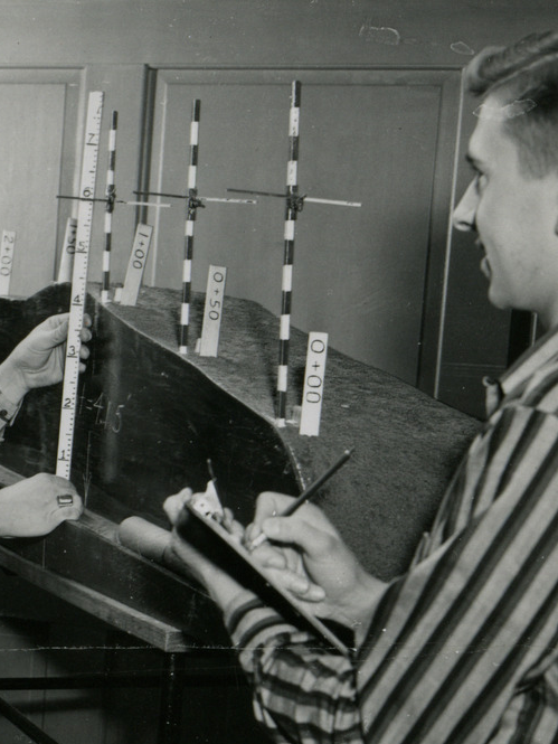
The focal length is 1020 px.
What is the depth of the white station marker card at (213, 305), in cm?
148.1
